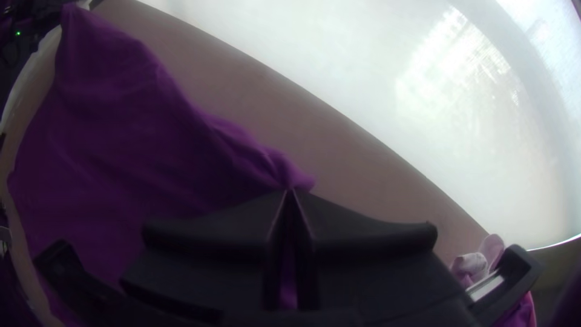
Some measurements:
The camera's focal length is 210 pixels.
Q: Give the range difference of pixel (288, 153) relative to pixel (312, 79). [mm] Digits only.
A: -38
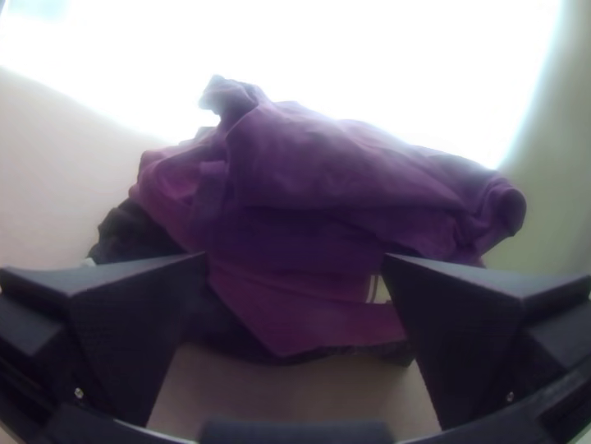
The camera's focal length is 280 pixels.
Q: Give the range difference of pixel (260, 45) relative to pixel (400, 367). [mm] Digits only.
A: 304
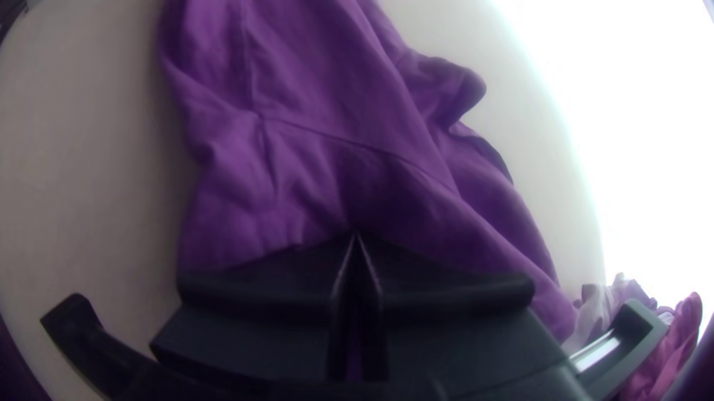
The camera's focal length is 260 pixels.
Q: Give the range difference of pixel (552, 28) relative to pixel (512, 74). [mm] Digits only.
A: 124
